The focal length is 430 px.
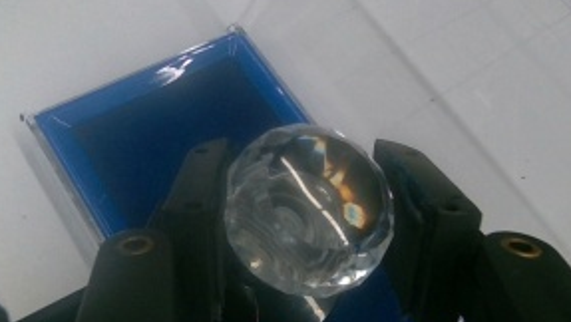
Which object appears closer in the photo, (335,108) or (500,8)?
(335,108)

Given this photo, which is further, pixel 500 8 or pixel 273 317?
pixel 500 8

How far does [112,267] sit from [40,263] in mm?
87

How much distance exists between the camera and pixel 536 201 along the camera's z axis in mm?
198

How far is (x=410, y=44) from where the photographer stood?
21.8cm

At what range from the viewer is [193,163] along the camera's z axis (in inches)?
3.74

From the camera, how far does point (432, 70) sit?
21.4cm

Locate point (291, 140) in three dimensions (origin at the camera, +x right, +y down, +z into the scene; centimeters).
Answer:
(0.1, -0.5, 9.5)

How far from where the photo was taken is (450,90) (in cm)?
21.2

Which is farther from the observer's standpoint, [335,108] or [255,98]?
[335,108]

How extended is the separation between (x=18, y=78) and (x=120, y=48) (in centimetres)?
3.9

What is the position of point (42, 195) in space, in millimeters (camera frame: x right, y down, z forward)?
(-83, 12, 143)

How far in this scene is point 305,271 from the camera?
8.7 centimetres

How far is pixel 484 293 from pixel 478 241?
0.01 meters

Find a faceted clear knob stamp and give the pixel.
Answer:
(307, 211)

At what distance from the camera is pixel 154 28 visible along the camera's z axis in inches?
7.15

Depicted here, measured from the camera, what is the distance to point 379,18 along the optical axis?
0.719 feet

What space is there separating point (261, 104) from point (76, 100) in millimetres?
65
